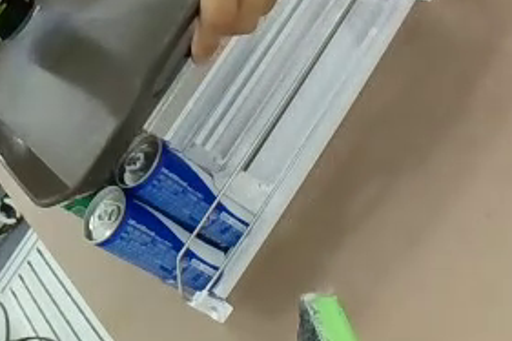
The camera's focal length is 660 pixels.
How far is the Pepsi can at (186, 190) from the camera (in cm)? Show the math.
Real size ≈ 4.8 cm
Edge pixels: (167, 215), (202, 171)
Size in pixels = √((202 - 167)² + (215 - 171)²) = 56 px
Depth = focal length · real size / size in pixels = 660 · 4.8 / 56 = 56.6 cm
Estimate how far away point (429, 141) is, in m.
0.52
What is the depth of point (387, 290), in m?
0.48
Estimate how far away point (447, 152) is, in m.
0.50
